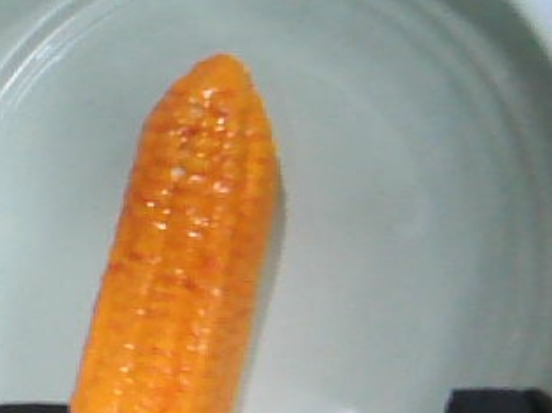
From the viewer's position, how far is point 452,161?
22.4 centimetres

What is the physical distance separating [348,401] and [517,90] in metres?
0.089

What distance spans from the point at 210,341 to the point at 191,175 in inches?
1.52

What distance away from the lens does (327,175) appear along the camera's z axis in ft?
0.759

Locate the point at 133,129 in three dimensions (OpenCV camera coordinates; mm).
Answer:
(-40, -21, 240)

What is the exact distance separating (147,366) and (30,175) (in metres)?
0.077

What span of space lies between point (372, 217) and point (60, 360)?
9.6 cm

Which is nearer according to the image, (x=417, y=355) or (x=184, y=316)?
(x=184, y=316)

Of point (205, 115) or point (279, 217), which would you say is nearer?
point (205, 115)

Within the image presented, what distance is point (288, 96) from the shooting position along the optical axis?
234 millimetres

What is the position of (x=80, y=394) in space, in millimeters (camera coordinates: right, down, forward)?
(-46, 44, 202)

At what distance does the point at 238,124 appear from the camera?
199 millimetres

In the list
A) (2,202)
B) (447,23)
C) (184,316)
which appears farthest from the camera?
(2,202)

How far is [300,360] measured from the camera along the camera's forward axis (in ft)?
0.756

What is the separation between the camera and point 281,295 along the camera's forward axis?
233mm

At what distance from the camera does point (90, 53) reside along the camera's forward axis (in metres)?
0.240

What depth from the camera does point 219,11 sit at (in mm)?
234

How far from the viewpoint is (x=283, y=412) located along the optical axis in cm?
23.1

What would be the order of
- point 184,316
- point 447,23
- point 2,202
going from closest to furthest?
1. point 184,316
2. point 447,23
3. point 2,202

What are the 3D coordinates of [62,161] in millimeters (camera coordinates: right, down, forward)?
(-60, -13, 244)

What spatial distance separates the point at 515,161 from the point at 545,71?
0.97 inches

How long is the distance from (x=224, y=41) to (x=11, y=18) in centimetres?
6.0

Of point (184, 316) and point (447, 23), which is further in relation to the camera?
point (447, 23)
